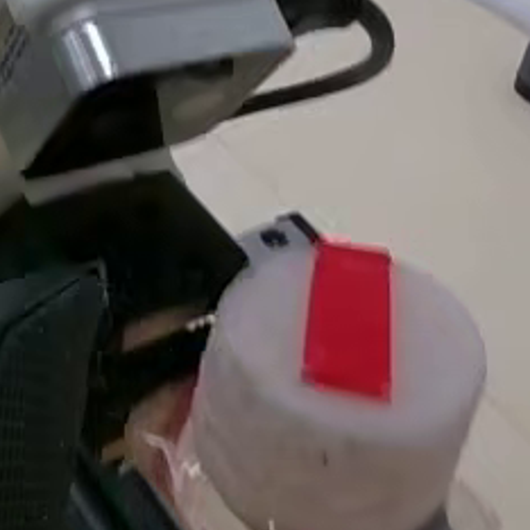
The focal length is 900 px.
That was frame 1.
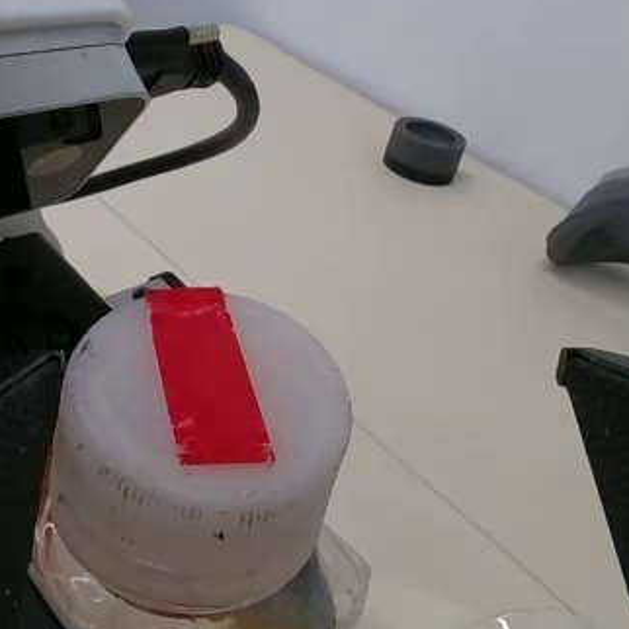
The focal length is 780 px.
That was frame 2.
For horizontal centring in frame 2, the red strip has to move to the right.
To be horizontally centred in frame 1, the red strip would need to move left.
